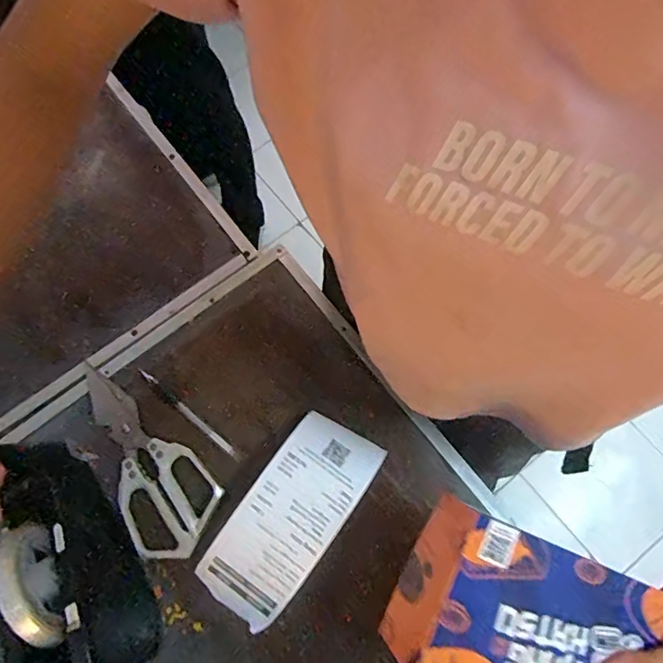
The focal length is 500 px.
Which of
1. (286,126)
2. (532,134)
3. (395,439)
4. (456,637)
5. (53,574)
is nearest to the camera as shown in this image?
(532,134)

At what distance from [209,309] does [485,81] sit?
0.39m

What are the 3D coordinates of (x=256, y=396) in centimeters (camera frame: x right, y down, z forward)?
(-7.4, 6.3, 49.3)

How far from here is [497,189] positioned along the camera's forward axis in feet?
0.65

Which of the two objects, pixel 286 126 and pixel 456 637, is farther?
pixel 456 637

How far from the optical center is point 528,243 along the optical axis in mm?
204

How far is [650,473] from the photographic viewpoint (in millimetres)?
419

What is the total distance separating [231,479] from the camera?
461 mm

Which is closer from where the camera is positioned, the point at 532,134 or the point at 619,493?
the point at 532,134

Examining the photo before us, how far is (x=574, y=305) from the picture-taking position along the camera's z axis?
0.21 m

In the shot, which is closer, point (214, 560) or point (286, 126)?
point (286, 126)

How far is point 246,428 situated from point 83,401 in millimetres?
163

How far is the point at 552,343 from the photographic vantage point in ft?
0.80

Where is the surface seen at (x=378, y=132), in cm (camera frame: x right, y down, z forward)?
(1.9, -8.2, 20.7)

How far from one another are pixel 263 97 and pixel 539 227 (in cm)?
14.3

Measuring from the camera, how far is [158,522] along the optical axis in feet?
1.47

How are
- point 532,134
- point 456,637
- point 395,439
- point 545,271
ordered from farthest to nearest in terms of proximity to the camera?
point 395,439, point 456,637, point 545,271, point 532,134

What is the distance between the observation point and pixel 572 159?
182mm

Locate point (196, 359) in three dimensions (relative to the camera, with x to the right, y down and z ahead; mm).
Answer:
(-135, 28, 501)

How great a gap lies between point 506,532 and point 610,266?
0.20m

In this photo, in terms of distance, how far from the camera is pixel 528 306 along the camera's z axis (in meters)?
0.23

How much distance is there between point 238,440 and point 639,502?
35.1cm

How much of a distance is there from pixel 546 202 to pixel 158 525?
0.41 meters
